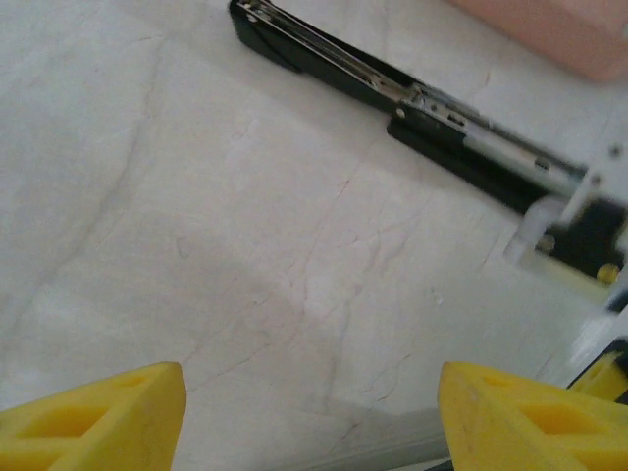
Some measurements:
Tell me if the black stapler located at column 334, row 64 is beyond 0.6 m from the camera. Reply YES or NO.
NO.
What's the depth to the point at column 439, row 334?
0.228 m.
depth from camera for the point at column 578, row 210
0.120 m.
